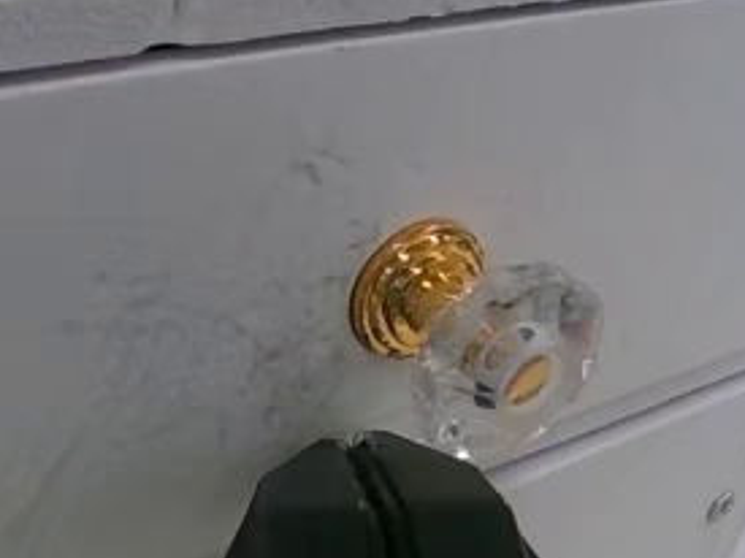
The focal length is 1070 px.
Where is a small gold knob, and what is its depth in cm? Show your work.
Position in the image: (423, 269)
Edges: (364, 342), (458, 226)
Size in the image = √((458 − 364)² + (342 − 226)²) = 149 px
Real size ≈ 1.3 cm
Depth = focal length × real size / size in the image = 1070 × 1.3 / 149 = 9.3 cm
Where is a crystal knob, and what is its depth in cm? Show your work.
Position in the image: (502, 342)
Edges: (353, 294), (579, 392)
Size in the image = √((579 − 353)² + (392 − 294)²) = 246 px
Real size ≈ 2.2 cm
Depth = focal length × real size / size in the image = 1070 × 2.2 / 246 = 9.6 cm
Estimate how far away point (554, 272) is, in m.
0.096
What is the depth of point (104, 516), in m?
0.091
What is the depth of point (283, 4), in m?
0.074
